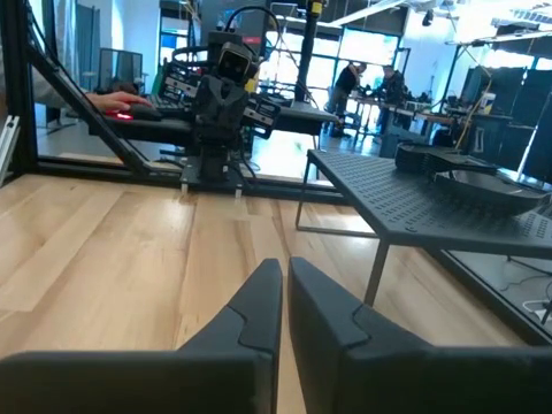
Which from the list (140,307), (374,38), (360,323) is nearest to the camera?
(360,323)

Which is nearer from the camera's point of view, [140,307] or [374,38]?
[140,307]

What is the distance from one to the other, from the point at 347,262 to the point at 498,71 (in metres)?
4.877

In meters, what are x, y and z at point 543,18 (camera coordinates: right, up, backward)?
(2.957, 2.090, -4.346)

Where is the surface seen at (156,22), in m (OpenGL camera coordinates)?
(-1.484, 2.289, -4.520)

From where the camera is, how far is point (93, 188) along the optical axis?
2.194 ft

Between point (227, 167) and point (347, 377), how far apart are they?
0.723 m

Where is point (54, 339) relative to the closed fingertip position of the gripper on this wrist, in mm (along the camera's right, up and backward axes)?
(-198, -98, -202)

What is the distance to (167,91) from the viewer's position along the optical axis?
0.553m

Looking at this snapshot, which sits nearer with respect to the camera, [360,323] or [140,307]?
[360,323]

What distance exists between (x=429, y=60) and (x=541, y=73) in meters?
1.192

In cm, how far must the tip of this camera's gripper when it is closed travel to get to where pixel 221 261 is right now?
39.2

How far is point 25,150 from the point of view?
26.25 inches

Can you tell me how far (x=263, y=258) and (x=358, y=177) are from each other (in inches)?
6.60

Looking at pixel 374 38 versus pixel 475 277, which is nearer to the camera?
pixel 475 277

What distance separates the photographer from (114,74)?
15.063ft

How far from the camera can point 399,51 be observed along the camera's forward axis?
4.842 metres

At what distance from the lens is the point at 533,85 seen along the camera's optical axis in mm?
4448

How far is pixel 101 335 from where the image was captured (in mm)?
326

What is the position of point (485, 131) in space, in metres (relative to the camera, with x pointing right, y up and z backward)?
(2.397, 0.865, -4.443)

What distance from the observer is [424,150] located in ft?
1.814

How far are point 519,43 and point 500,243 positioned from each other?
5.211 meters

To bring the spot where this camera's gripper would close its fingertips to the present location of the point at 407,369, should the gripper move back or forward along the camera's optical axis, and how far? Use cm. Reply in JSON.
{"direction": "back", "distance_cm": 6.5}

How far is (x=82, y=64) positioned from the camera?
443.0 cm

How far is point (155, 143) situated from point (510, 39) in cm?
486.8

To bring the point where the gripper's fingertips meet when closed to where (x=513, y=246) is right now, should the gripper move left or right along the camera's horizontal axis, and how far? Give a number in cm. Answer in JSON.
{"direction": "right", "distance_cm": 19.7}

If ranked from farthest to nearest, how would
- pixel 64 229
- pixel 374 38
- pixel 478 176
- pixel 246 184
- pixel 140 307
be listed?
pixel 374 38 > pixel 246 184 > pixel 64 229 > pixel 478 176 > pixel 140 307
